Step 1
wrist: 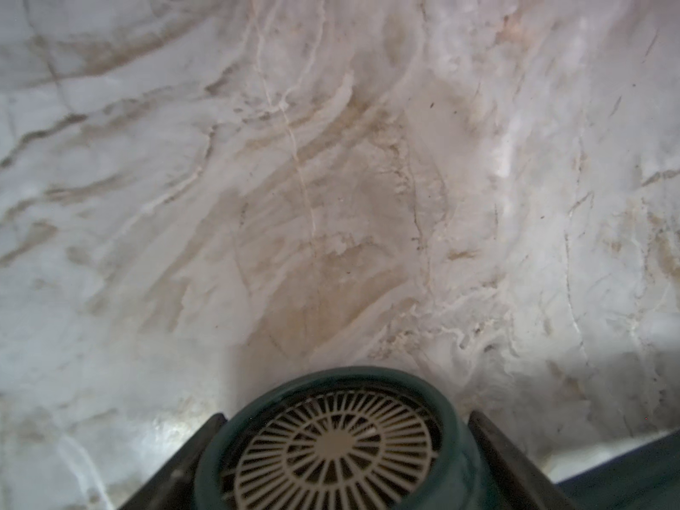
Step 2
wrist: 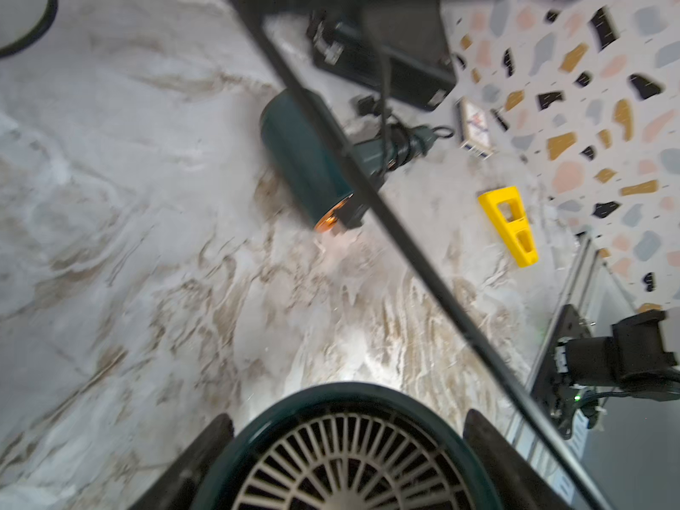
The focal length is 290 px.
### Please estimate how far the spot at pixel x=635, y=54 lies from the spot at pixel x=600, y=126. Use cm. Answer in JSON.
{"estimate_cm": 10.1}

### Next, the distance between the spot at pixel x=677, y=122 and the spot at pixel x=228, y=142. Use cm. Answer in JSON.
{"estimate_cm": 68.8}

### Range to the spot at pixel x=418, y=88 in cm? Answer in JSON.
{"estimate_cm": 41.5}

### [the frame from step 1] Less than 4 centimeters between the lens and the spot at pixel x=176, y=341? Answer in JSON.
{"estimate": false}

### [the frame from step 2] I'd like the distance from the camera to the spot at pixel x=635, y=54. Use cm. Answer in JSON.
{"estimate_cm": 45.4}

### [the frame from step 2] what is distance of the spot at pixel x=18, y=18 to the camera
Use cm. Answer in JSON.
{"estimate_cm": 24.6}

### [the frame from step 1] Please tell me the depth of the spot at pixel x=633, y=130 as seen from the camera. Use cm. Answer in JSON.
{"estimate_cm": 11.6}

